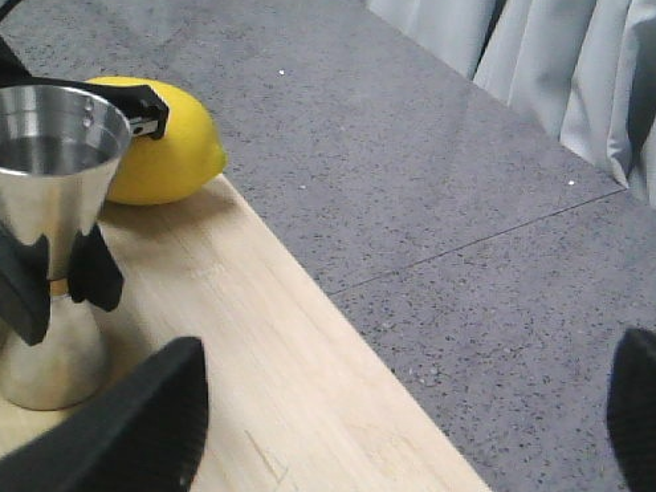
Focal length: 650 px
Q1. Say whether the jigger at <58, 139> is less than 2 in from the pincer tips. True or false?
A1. False

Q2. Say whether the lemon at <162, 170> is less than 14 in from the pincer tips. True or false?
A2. True

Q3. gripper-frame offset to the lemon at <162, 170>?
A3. 4.9 in to the left / 1.1 in down / 8.3 in forward

